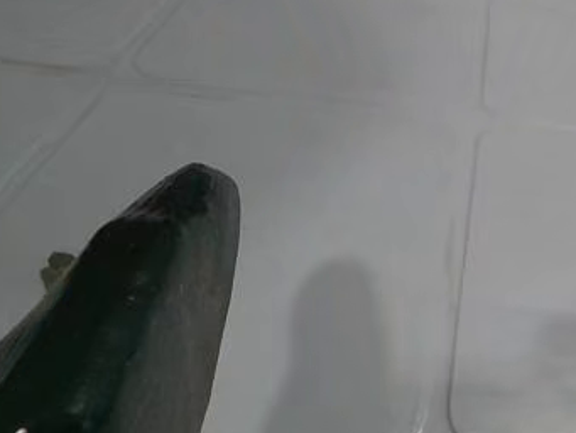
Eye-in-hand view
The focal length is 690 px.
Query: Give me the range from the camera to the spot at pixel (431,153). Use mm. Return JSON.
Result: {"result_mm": 194}
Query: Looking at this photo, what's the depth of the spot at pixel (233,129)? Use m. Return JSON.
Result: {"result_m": 0.196}
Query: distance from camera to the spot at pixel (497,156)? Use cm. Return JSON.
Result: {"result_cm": 19.5}
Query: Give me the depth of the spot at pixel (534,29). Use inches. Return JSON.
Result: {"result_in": 9.9}
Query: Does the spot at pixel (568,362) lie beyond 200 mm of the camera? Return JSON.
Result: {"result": false}
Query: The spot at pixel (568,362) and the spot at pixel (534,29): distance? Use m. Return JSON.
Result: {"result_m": 0.151}
